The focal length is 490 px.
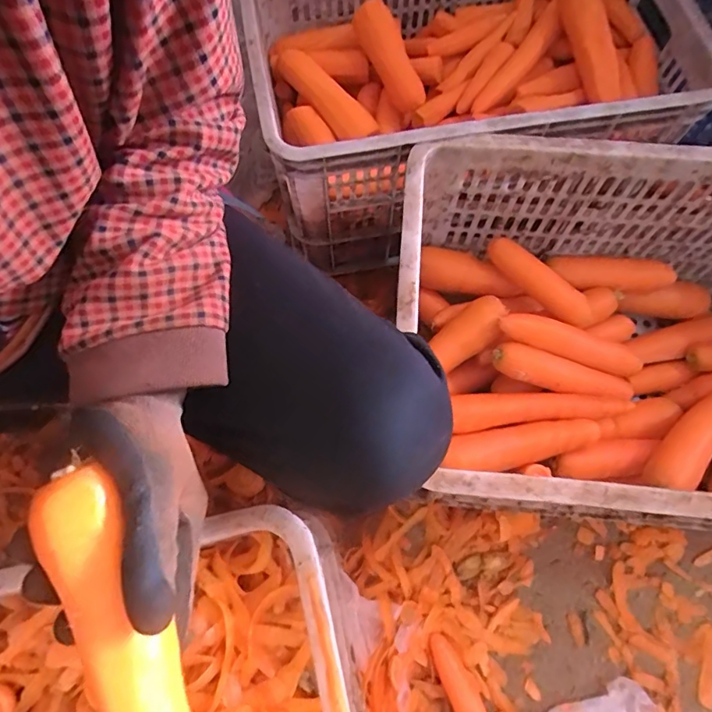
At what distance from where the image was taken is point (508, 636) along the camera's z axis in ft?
1.98

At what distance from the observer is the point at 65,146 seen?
233 millimetres

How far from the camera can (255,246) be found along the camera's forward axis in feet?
1.15

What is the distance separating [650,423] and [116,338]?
60.9 cm

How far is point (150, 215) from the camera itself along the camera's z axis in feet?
0.97

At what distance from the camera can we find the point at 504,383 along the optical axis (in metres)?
0.61

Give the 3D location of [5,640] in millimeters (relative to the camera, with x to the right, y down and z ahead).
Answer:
(-327, 265, 478)

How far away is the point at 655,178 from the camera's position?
50.8 centimetres

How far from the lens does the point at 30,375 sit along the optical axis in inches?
14.18

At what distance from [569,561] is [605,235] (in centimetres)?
40.8

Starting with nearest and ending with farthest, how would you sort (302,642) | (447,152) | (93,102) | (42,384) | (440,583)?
1. (93,102)
2. (42,384)
3. (302,642)
4. (447,152)
5. (440,583)

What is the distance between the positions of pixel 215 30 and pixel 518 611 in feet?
2.16

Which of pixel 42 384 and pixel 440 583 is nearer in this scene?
pixel 42 384

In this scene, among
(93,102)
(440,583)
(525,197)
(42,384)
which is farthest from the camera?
(440,583)

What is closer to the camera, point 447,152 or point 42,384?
point 42,384

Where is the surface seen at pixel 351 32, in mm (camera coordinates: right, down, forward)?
(-6, -437, 644)

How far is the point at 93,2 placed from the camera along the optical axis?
189 mm

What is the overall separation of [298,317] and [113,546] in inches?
6.13

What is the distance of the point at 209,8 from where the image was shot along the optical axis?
9.56 inches

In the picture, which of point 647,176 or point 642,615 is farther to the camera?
point 642,615

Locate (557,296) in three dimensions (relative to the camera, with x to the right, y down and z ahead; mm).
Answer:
(250, -75, 611)

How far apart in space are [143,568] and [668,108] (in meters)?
0.62

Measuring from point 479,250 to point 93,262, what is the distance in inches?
19.82
